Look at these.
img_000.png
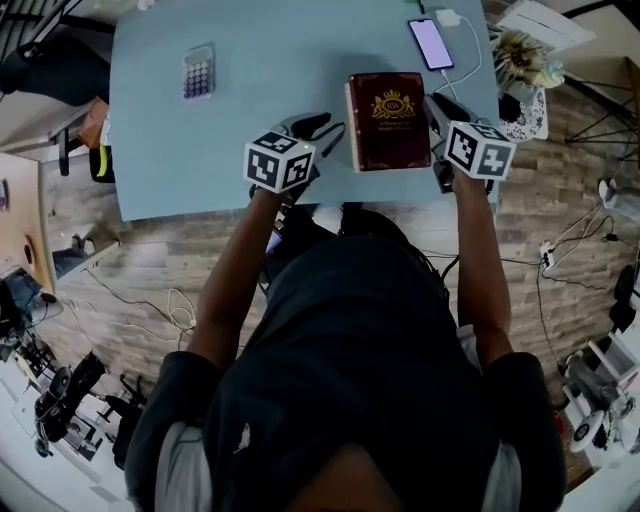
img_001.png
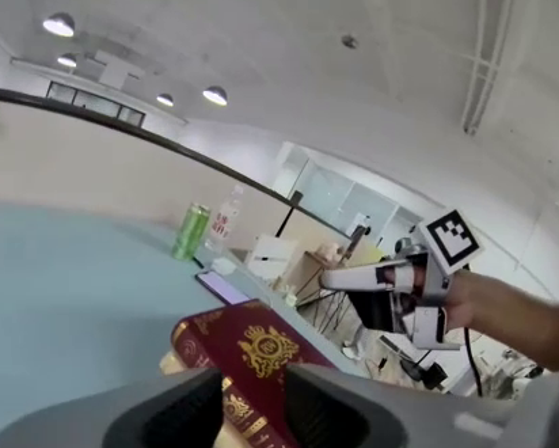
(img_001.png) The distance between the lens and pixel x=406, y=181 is 3.00 m.
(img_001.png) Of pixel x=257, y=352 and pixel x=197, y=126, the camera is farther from pixel x=197, y=126.
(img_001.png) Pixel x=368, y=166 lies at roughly 3.27 m from the camera.
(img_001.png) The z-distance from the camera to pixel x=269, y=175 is 4.61 m.
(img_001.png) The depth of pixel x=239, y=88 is 4.48 m.
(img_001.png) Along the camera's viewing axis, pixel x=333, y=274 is 0.25 m out.
